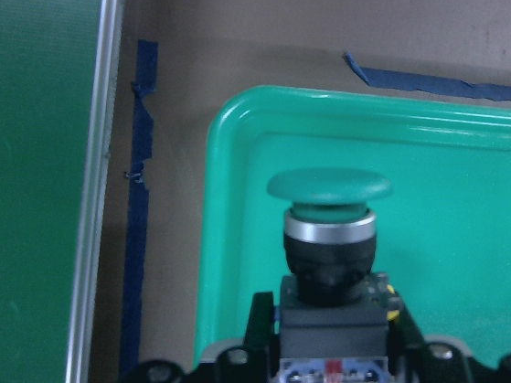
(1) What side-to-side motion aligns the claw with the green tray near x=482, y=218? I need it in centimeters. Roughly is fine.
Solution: About 10 cm right, I think.
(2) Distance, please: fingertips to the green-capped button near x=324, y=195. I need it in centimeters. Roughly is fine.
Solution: Approximately 6 cm.
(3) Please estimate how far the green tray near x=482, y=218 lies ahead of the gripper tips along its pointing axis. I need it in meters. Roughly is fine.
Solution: Roughly 0.09 m.
